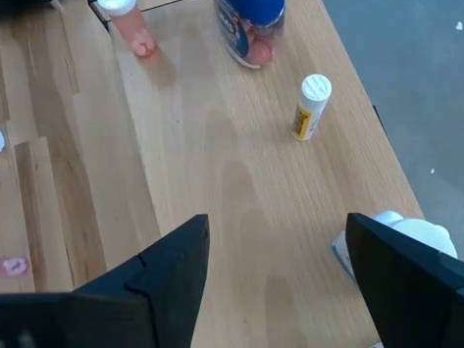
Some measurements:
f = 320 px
From the camera's view, the pinkish bottle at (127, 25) is located, with respect to the hand, on the left.
Gripper direction (vertical, image) to get away from the pinkish bottle: down.
From the camera's view, the blue-lidded jar is located, with respect to the hand, on the left.
